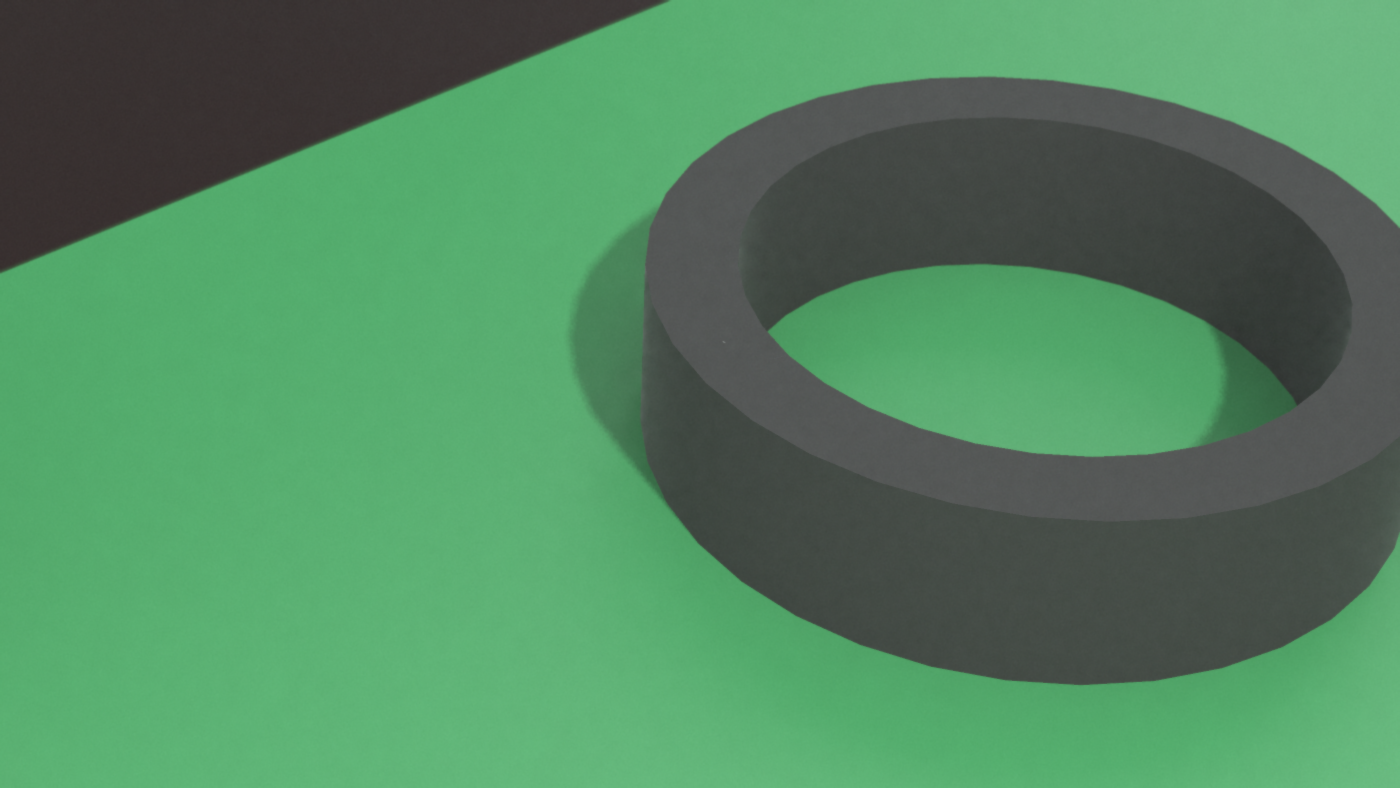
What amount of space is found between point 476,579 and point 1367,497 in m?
0.104

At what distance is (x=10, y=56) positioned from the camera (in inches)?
27.74

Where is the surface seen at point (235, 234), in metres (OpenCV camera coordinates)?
(-0.066, -0.023, 0.350)

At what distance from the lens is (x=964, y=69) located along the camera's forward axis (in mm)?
398

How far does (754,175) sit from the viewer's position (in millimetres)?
322

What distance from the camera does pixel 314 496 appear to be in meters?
0.303

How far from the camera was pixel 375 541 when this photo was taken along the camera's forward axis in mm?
296

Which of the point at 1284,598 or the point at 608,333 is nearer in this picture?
the point at 1284,598

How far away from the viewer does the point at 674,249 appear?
0.307 m

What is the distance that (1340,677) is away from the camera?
28.3 centimetres

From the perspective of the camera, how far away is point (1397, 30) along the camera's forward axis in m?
0.415

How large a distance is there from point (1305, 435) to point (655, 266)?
0.081 metres

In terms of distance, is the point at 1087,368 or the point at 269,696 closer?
the point at 269,696

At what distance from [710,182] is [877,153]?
1.08 inches

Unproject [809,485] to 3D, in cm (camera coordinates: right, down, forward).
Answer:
(1.2, 1.0, 27.6)

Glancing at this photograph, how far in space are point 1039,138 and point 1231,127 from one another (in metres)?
0.026

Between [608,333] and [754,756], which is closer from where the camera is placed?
[754,756]

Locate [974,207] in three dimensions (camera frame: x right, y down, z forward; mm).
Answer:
(38, -26, 345)

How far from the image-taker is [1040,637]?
27.7 cm

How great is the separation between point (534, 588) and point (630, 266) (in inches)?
2.78

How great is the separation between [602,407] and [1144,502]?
8.0 cm
